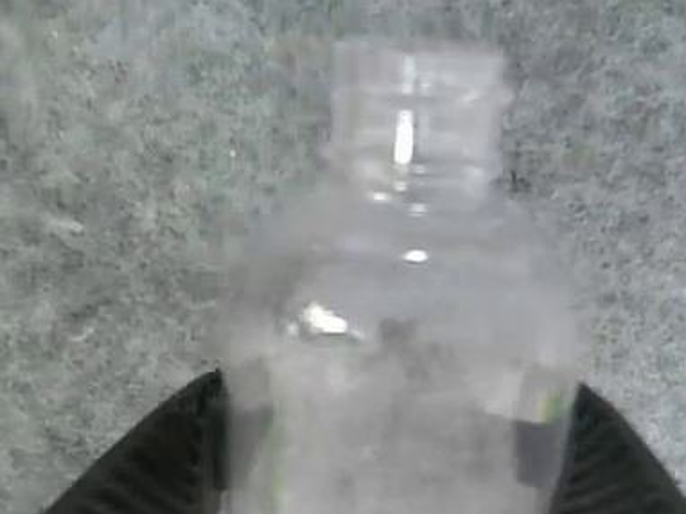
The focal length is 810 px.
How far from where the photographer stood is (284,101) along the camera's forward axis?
152mm

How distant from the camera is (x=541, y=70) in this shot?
0.514 feet

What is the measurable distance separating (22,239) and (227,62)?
0.05m

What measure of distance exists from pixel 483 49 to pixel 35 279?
95 millimetres

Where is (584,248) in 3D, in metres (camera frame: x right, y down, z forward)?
(0.050, -0.002, 0.166)

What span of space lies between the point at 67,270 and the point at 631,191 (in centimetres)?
11.2

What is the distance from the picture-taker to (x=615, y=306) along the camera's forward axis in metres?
0.17

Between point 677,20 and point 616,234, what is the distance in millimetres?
44

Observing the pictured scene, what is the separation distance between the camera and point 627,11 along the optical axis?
156 mm

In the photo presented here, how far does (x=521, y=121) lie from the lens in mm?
158

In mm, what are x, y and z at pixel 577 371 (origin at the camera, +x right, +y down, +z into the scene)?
(50, 24, 172)

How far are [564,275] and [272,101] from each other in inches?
2.73

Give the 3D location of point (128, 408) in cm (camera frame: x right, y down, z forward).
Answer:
(-4.2, 3.0, 16.1)

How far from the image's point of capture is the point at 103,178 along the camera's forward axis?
15.1cm

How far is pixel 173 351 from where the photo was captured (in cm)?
15.9

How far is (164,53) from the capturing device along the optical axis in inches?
5.80

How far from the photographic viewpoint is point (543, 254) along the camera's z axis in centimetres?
16.5

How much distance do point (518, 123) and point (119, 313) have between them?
0.281ft
